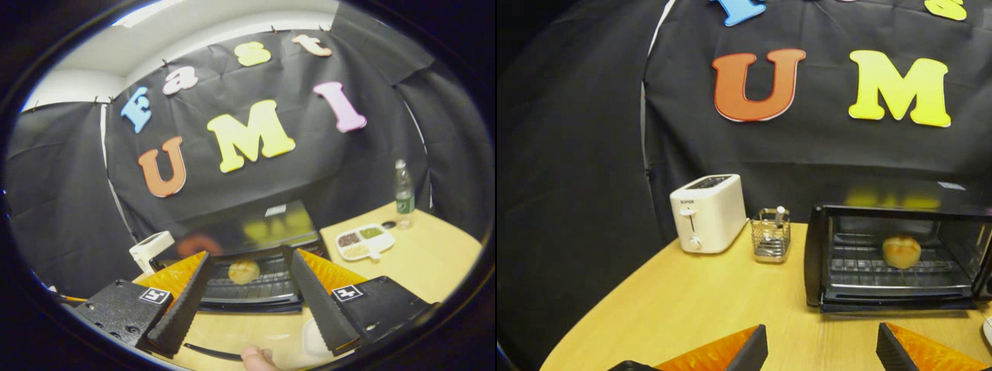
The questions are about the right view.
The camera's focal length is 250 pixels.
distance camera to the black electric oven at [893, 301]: 26.9 centimeters
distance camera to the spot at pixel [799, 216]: 75.9 centimeters
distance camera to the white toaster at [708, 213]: 50.2 centimeters
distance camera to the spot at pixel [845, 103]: 63.9 centimeters
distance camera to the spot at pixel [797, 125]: 70.0 centimeters
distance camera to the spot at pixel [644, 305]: 37.4 centimeters
